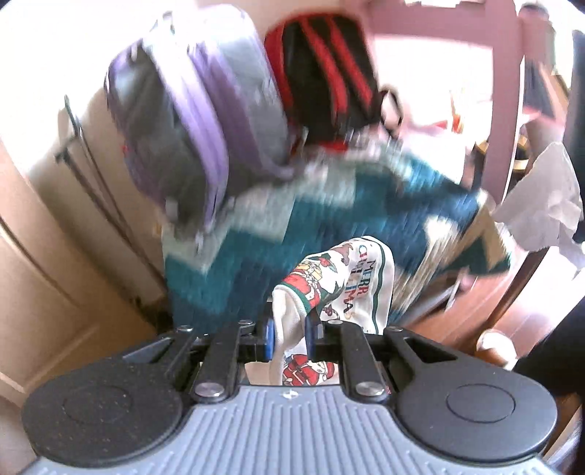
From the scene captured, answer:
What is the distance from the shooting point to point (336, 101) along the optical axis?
0.61 meters

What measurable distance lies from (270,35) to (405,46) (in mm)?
449

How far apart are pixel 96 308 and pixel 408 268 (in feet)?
2.83

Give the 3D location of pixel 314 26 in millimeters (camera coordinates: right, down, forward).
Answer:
(62, -551, 529)

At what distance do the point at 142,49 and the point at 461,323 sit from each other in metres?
0.97

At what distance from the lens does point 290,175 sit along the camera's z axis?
622 millimetres

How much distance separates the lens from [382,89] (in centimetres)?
64.3

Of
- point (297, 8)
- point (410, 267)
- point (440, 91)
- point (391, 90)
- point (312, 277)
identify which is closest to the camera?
point (312, 277)

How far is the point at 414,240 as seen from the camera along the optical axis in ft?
1.37

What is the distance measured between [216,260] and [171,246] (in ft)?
0.49

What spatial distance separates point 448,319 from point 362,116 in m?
0.61

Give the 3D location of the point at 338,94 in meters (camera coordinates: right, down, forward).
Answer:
(0.121, -0.374, 0.604)

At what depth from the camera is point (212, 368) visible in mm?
69

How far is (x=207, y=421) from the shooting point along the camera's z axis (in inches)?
1.94

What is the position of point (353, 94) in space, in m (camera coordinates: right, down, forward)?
(0.164, -0.388, 0.622)

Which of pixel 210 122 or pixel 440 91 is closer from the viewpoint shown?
pixel 210 122

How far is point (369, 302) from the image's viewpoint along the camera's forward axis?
0.708 ft

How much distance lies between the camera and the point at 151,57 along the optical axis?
1.123 feet

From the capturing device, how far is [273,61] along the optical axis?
1.851ft

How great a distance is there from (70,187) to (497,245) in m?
1.04

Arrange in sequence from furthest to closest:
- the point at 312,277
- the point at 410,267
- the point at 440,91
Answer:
the point at 440,91
the point at 410,267
the point at 312,277

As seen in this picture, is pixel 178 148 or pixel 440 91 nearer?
pixel 178 148

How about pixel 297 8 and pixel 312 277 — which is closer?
pixel 312 277
